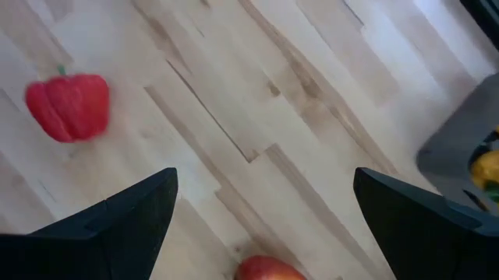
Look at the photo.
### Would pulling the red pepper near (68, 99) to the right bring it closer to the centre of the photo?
yes

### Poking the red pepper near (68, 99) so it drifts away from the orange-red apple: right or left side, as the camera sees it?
right

